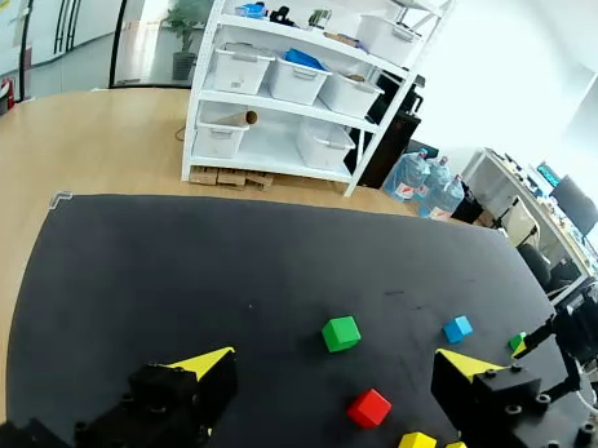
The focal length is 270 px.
Q1. Find the true width of the green cube near <340, 332>. Spell it out.
A1. four centimetres

Q2. How far does the red cube near <371, 406> lie from the point of view of this shot? Spell it out.
A2. twenty-five centimetres

Q3. What's the straight distance from the red cube near <371, 406> over to the yellow cube near <417, 447>? Spell it out.
A3. seven centimetres

